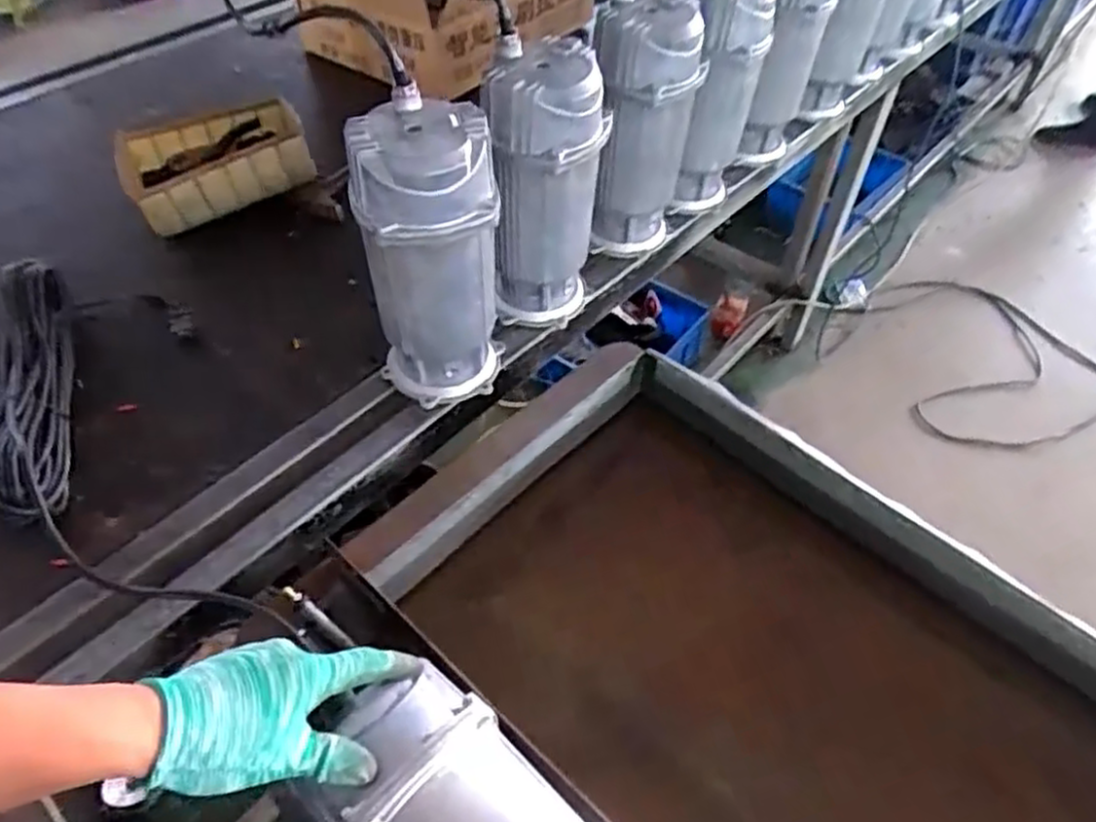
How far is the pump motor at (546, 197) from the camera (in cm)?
81.8
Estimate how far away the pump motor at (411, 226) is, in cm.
73.6
